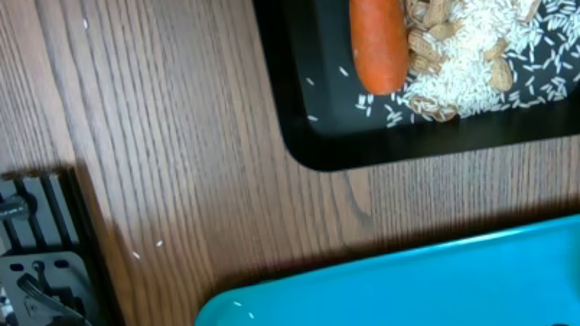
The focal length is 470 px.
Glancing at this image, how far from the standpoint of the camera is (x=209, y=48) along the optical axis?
29.8cm

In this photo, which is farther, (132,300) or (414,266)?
(132,300)

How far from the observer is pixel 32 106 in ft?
1.07

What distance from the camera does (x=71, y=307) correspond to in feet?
1.14

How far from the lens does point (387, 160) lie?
0.27m

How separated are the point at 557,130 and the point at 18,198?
1.131 ft

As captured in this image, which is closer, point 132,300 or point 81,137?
point 81,137

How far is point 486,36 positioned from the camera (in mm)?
256

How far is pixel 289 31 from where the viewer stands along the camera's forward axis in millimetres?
282

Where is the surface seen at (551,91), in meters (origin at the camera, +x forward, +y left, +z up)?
(0.271, -0.156, 0.043)

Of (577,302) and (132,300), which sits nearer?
(577,302)

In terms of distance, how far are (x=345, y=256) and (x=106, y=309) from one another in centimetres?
18.2

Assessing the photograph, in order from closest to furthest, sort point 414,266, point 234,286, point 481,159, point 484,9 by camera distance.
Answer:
1. point 484,9
2. point 481,159
3. point 414,266
4. point 234,286

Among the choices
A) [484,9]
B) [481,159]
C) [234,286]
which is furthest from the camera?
[234,286]

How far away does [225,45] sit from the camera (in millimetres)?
296

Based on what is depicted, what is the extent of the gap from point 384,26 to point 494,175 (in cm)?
12.3

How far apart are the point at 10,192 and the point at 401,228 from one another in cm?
26.9

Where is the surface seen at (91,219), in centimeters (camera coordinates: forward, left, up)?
(35.0, 14.5, -4.2)

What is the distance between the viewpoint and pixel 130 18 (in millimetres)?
299

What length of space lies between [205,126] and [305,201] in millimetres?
83

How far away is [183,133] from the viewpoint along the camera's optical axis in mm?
318

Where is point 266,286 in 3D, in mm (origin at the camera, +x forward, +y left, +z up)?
(337, 17, -89)

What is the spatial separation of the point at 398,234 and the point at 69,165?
23.5 cm
